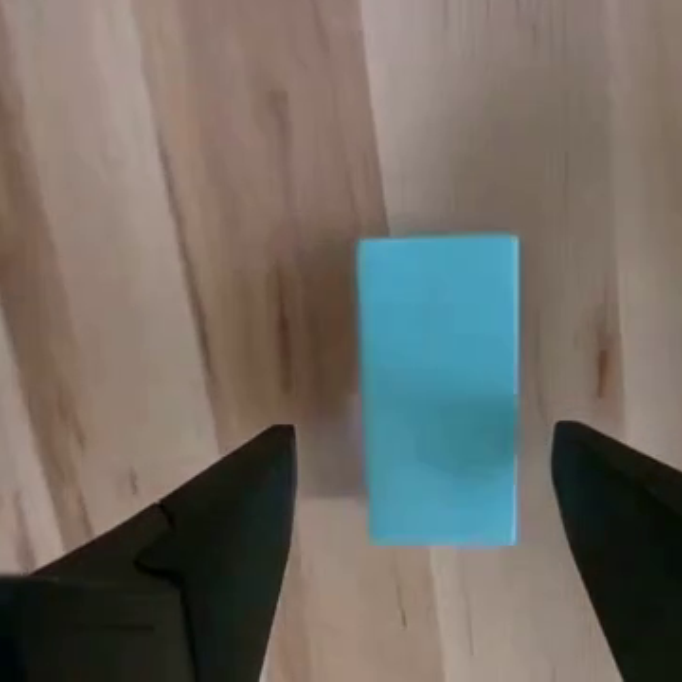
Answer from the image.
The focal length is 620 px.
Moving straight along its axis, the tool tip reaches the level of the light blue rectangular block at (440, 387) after 1.0 centimetres.
